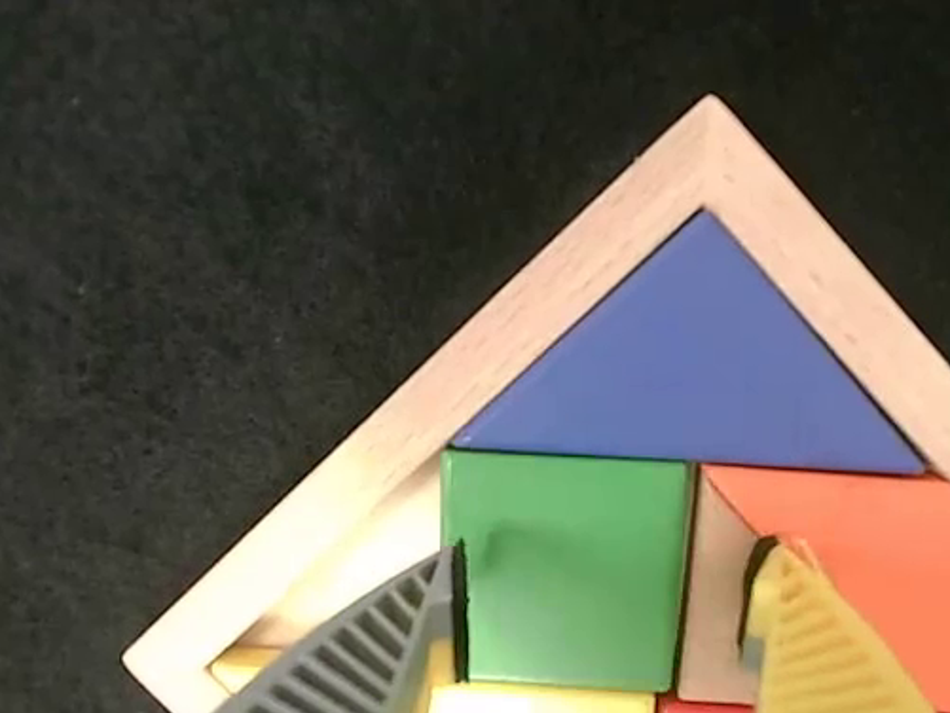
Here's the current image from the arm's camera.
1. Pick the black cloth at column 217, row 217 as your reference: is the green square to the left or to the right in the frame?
Right
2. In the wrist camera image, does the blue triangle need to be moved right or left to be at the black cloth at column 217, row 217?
Left
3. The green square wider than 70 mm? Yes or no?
No
